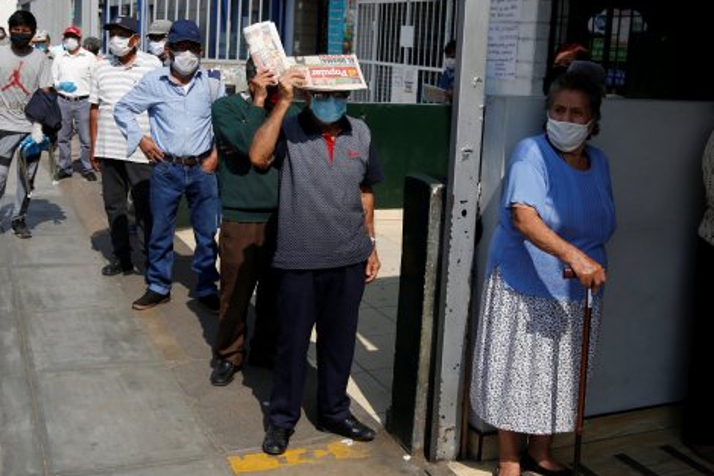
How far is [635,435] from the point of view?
14.8 feet

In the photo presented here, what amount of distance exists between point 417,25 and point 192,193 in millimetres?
6341

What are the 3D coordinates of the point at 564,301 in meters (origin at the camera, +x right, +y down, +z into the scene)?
(0.82, 0.25, 3.69)

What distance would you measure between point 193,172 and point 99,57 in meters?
5.37

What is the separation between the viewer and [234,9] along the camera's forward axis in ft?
42.8

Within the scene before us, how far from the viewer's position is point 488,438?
4201 millimetres

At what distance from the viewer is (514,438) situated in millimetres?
3936

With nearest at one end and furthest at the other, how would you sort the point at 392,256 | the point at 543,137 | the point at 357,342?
the point at 543,137
the point at 357,342
the point at 392,256

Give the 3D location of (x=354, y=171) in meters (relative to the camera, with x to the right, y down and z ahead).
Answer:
(-0.01, -0.29, 4.10)

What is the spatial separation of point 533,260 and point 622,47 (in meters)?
5.17

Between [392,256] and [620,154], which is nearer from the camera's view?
[620,154]

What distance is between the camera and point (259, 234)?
4.93m

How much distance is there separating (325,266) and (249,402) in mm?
1125

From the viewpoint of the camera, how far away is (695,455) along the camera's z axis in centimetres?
439

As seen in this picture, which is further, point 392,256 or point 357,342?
point 392,256

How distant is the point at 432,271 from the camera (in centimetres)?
407

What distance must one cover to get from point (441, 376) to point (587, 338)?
0.77 metres

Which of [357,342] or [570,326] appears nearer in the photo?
[570,326]

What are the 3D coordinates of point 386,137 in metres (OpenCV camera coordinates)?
(0.31, -1.03, 9.60)

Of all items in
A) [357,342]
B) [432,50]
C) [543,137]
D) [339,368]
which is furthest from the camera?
[432,50]

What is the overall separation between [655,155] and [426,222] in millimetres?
1126

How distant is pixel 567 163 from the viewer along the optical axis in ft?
12.0

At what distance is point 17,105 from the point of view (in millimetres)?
7766
